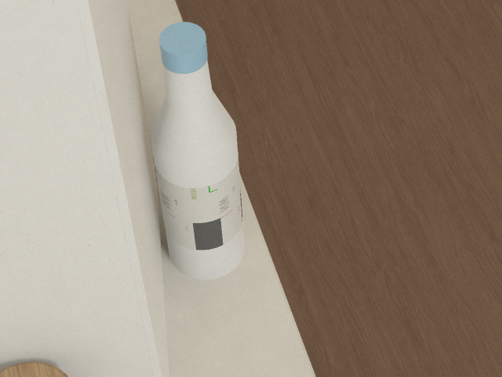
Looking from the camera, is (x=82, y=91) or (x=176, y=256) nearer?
(x=82, y=91)

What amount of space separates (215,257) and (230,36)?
128.2 cm

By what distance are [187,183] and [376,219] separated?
3.533 feet

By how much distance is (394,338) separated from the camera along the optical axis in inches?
68.47

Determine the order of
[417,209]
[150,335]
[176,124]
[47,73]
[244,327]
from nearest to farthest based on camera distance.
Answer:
[47,73]
[150,335]
[176,124]
[244,327]
[417,209]

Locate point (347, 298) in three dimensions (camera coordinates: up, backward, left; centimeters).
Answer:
(-16.6, -178.5, -14.4)

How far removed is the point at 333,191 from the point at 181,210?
1.073 meters

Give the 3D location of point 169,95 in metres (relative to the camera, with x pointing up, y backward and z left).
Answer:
(0.061, -0.785, 0.054)

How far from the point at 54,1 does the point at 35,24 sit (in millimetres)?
16

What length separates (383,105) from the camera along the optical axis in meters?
2.022

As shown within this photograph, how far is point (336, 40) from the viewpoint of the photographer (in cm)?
212.3

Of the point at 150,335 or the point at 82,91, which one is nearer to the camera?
the point at 82,91

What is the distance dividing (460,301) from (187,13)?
76.7 centimetres

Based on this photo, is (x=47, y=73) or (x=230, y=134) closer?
(x=47, y=73)

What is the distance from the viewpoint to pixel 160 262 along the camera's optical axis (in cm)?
90.9

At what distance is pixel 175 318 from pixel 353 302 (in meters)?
0.908

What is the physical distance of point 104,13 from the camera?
1.982 feet

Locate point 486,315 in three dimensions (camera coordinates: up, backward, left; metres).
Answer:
(-0.187, -1.758, -0.349)

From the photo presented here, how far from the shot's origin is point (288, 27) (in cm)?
214.9

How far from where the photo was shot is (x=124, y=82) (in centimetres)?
70.2

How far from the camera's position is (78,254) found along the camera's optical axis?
2.150 ft

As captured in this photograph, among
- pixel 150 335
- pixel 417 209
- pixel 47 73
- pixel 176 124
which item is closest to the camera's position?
pixel 47 73

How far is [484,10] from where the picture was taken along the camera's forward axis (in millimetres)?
2156
